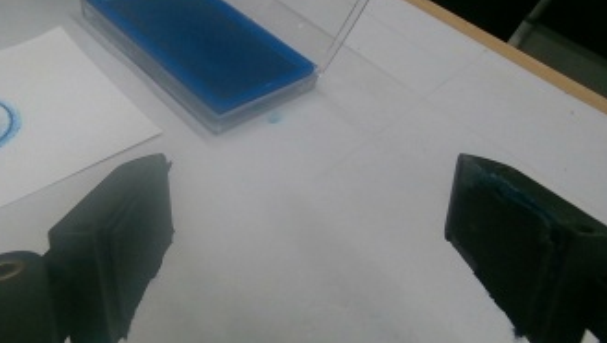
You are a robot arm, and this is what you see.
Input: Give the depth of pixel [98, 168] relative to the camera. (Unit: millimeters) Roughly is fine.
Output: approx. 178 millimetres
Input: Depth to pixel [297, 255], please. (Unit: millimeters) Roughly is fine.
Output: approx. 178 millimetres
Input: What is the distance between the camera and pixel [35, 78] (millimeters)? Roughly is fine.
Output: approx. 204 millimetres
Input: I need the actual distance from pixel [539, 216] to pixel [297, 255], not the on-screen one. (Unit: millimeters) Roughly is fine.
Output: approx. 118 millimetres
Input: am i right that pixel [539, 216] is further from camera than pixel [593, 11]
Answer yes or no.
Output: no
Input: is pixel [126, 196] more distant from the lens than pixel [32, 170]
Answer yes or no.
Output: no
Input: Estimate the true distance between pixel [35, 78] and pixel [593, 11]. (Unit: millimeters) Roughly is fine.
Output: approx. 1658 millimetres
